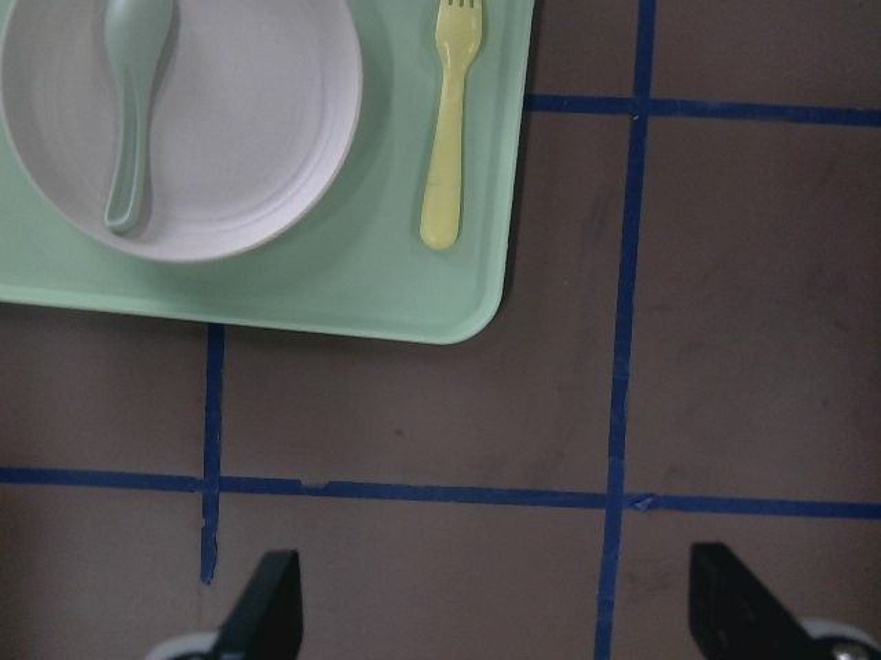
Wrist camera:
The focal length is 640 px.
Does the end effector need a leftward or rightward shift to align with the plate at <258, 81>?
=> left
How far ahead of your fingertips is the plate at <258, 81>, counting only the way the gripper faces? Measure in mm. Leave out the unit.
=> 228
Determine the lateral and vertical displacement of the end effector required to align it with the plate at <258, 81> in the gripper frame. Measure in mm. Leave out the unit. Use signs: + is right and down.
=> (-121, -180)
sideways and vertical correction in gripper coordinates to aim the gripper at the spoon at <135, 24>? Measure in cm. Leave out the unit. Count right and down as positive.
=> (-18.9, -21.1)
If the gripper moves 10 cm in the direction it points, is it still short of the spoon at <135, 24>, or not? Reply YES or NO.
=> YES
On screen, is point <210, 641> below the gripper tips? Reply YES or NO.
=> YES
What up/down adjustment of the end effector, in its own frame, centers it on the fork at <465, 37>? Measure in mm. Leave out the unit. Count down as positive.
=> -204
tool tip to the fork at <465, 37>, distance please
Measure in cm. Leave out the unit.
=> 30.5
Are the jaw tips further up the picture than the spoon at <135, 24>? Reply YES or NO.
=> NO
